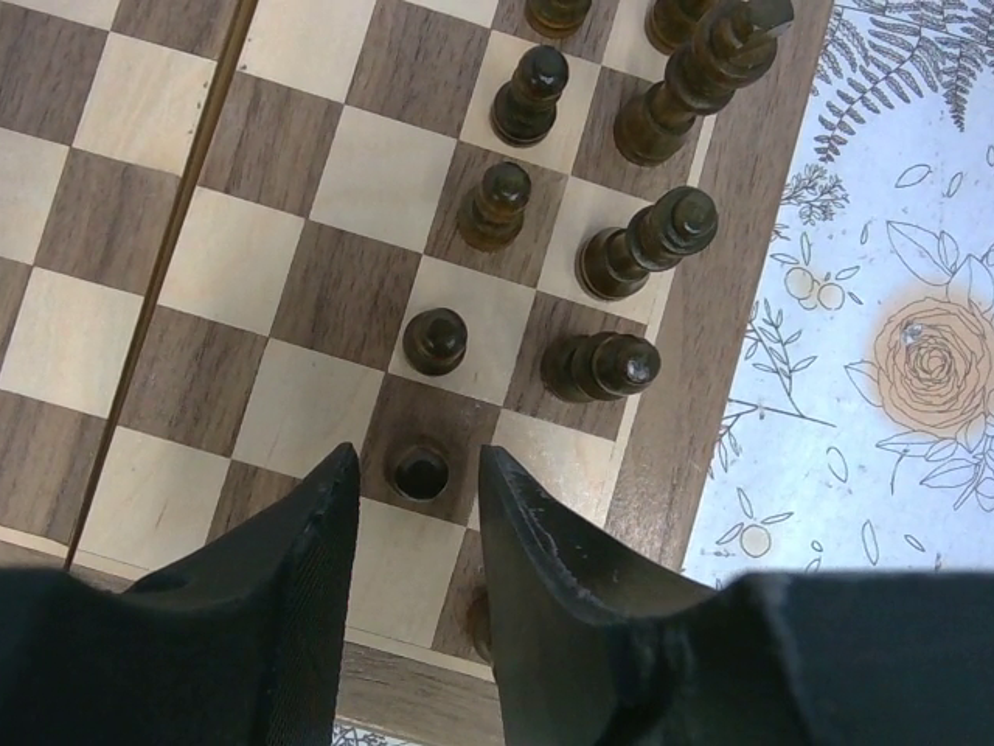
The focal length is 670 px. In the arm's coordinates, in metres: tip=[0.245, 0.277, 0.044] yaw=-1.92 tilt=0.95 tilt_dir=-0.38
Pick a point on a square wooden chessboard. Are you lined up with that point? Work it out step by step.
Square wooden chessboard: at (154, 221)
Spot straight below the gripper: (419, 461)
Offset right in the image ≈ -0.064 m
Offset up in the image ≈ 0.058 m
Image right, in the arm's axes = (cos(yaw), sin(yaw)) = (cos(-1.92), sin(-1.92)) = (-0.342, -0.940)
Image up, in the arm's axes = (-sin(yaw), cos(yaw)) = (0.940, -0.342)
Move = offset right * image right + offset up * image up = -0.064 * (-0.342, -0.940) + 0.058 * (0.940, -0.342) = (0.076, 0.040) m
Goal = tip + move = (0.245, 0.277) + (0.076, 0.040) = (0.321, 0.317) m
Length of the move = sqrt(0.076^2 + 0.040^2) = 0.086 m
Lined up (within 0.02 m)? 0.086 >= 0.02, so no
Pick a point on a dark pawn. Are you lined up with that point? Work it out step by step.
Dark pawn: at (530, 94)
Spot straight below the gripper: (419, 461)
Offset right in the image ≈ 0.024 m
Offset up in the image ≈ 0.080 m
Image right, in the arm's axes = (cos(yaw), sin(yaw)) = (cos(-1.92), sin(-1.92)) = (-0.342, -0.940)
Image up, in the arm's axes = (-sin(yaw), cos(yaw)) = (0.940, -0.342)
Move = offset right * image right + offset up * image up = 0.024 * (-0.342, -0.940) + 0.080 * (0.940, -0.342) = (0.067, -0.050) m
Goal = tip + move = (0.245, 0.277) + (0.067, -0.050) = (0.312, 0.227) m
Length of the move = sqrt(0.067^2 + (-0.050)^2) = 0.084 m
Lined up (within 0.02 m)? 0.084 >= 0.02, so no
